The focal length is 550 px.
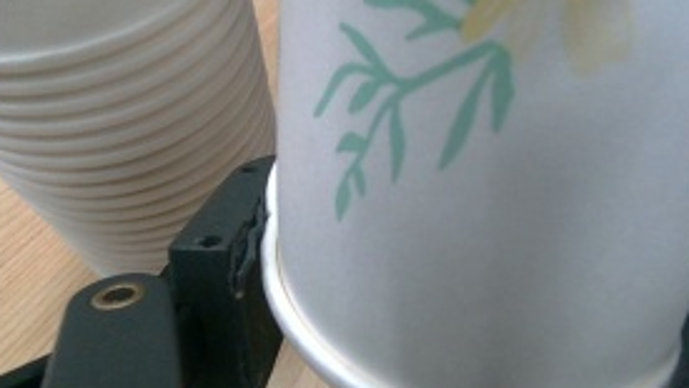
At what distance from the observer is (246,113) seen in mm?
141

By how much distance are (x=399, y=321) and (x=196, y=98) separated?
0.079m

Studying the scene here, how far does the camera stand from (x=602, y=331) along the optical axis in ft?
0.194

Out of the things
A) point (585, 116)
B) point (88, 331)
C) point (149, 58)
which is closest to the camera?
point (585, 116)

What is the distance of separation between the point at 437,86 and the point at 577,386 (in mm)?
42

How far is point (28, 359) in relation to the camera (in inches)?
6.74

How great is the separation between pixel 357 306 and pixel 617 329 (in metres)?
0.031

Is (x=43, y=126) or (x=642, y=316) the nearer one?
(x=642, y=316)

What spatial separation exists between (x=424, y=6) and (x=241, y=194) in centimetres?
5.4

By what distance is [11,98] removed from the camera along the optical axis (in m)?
0.106

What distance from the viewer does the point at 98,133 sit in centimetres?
11.6

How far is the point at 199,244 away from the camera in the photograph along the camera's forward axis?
0.081 m

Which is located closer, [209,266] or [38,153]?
[209,266]

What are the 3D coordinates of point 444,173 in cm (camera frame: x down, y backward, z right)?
(-0.2, -5.2, 1.0)

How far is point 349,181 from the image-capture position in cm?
5.7

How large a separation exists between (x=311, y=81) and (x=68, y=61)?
63 mm

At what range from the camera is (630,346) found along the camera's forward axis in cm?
6.2

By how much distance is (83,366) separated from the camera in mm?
63

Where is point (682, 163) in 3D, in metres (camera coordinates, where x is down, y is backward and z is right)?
(-0.003, -0.050, 0.034)

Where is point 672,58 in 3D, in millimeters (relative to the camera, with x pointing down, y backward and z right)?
(-12, -44, 29)

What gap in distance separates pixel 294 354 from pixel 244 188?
0.291 feet

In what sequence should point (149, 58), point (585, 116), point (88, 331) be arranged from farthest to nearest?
1. point (149, 58)
2. point (88, 331)
3. point (585, 116)

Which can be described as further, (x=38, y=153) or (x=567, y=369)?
(x=38, y=153)
